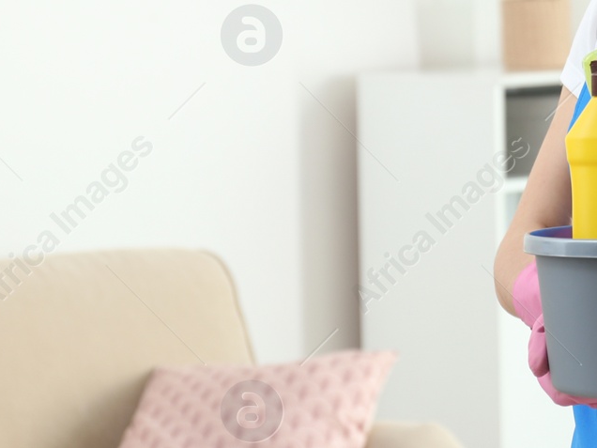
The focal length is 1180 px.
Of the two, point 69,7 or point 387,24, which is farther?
point 387,24

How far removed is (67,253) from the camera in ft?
6.46

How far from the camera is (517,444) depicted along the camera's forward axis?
2.33 m

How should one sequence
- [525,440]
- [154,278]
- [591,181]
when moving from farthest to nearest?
[525,440]
[154,278]
[591,181]

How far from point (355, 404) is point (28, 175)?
0.70 meters

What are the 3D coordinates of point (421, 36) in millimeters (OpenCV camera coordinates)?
(286, -436, 2716)

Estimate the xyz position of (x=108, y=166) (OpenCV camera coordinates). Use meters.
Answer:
(-0.34, -0.10, 2.17)

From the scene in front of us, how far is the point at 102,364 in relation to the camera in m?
1.85

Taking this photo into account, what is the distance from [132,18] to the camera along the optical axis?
7.26ft

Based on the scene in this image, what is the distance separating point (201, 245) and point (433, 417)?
0.63 meters

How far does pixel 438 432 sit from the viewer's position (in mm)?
1777

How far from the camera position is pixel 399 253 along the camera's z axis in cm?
246

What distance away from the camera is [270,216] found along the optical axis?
2458 millimetres

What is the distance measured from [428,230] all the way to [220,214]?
1.37 ft

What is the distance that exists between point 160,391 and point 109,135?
566mm

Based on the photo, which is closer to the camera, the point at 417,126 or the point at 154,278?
the point at 154,278

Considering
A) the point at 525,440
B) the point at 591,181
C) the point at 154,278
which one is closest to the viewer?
the point at 591,181

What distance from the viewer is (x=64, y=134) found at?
6.91ft

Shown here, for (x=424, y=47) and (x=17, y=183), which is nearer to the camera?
(x=17, y=183)

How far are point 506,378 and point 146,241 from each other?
740 millimetres

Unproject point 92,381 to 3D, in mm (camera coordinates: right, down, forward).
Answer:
(-308, 238, 1827)

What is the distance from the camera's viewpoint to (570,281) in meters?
0.66

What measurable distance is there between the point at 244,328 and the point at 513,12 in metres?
0.88
